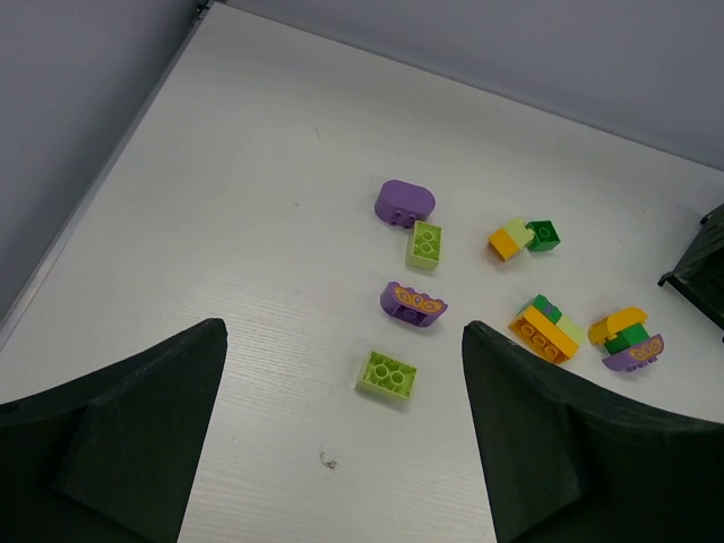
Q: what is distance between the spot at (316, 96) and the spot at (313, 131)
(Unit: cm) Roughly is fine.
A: About 6 cm.
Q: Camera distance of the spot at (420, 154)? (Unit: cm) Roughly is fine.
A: About 57 cm.
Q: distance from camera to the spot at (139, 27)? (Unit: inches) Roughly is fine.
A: About 21 in.
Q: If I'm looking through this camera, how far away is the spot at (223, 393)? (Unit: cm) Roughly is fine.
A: About 38 cm.
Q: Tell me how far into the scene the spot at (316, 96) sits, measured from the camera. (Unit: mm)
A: About 574 mm.
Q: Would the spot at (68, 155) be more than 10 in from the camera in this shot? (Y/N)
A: Y.
